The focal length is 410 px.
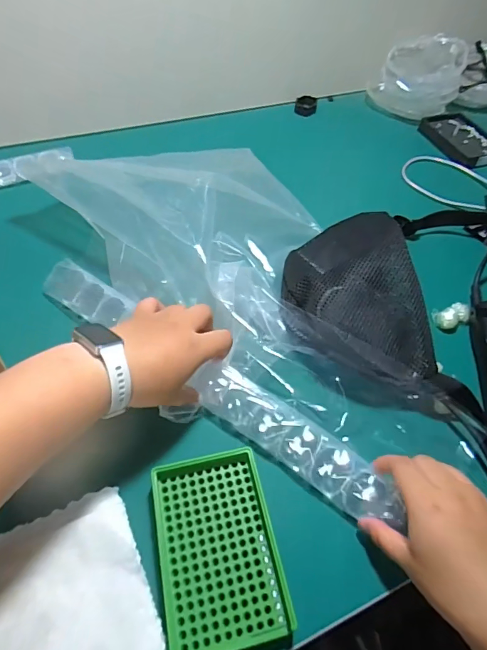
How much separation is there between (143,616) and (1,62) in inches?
29.88

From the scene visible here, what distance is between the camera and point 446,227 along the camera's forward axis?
0.592m

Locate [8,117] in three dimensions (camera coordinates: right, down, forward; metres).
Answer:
(-0.391, -0.344, 0.683)

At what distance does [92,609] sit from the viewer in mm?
301

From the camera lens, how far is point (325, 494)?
36.7cm

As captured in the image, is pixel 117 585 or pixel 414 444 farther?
pixel 414 444

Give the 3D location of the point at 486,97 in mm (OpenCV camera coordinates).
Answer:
(423, -396, 717)

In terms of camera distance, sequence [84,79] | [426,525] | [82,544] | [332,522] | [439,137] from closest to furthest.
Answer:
[426,525]
[82,544]
[332,522]
[439,137]
[84,79]

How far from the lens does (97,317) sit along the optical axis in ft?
1.472

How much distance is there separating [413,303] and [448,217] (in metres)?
0.213

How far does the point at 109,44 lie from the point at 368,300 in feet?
2.230

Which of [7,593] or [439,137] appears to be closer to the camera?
[7,593]

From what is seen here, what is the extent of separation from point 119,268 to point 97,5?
50.5 cm

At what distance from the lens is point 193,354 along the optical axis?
351 millimetres

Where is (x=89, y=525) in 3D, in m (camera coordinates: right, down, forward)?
(-0.124, 0.161, 0.331)

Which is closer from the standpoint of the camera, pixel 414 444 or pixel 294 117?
pixel 414 444

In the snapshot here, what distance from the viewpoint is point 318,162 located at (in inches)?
28.53

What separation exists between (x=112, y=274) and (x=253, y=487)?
300mm

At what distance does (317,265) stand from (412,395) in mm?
173

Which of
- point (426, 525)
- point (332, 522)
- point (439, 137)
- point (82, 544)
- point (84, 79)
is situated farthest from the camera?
point (84, 79)

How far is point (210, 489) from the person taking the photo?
1.158ft

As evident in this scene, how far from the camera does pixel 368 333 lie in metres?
0.408

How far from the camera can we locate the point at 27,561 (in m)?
0.319
